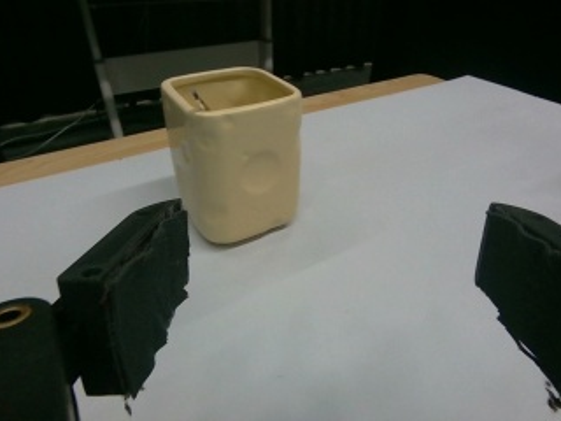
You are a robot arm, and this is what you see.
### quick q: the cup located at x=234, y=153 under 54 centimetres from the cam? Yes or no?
Yes

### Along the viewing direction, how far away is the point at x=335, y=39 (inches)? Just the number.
98.4

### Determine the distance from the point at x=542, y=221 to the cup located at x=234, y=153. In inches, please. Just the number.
7.6

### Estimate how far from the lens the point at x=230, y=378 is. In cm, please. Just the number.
21.3

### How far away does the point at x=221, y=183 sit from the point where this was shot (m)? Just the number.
0.259

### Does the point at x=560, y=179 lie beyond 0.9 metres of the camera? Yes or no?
No

